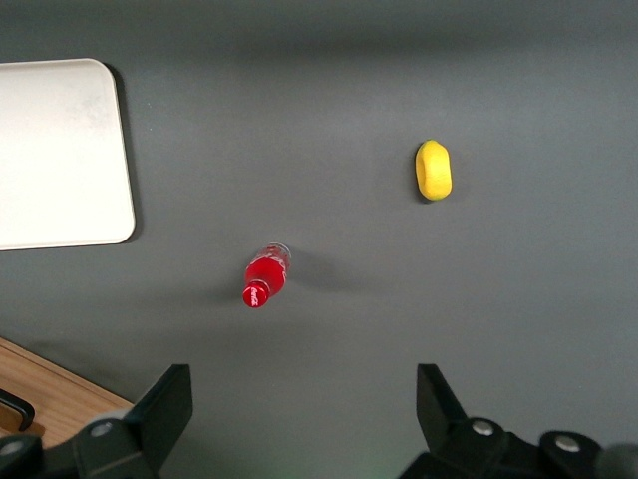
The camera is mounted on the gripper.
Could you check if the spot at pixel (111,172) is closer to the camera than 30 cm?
no
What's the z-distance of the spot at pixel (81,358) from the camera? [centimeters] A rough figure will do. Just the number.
64
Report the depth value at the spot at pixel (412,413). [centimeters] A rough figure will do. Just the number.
66
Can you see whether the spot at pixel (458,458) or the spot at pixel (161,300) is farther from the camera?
spot at pixel (161,300)
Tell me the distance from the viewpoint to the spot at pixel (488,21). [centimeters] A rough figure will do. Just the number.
55
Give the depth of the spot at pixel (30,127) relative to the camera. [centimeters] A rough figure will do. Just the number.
57
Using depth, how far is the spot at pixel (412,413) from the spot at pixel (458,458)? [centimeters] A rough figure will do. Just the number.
64
